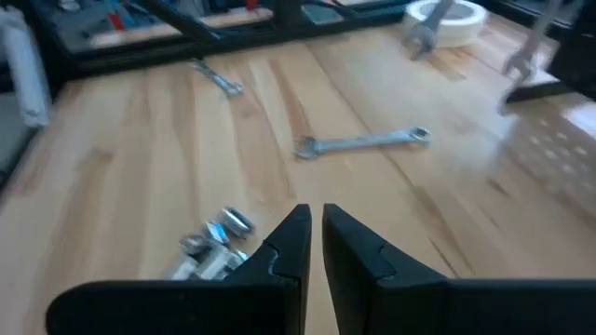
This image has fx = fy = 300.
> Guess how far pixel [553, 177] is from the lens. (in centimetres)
The camera is 26.9 centimetres from pixel [553, 177].
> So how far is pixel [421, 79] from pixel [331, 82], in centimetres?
~11.7 centimetres
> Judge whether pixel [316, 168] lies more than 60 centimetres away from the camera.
No
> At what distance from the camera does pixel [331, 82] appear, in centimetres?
Its depth is about 40.7 centimetres.
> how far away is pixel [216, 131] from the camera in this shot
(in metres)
It's roughly 0.347 metres from the lens.
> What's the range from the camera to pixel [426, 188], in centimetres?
Roughly 26.9 centimetres.
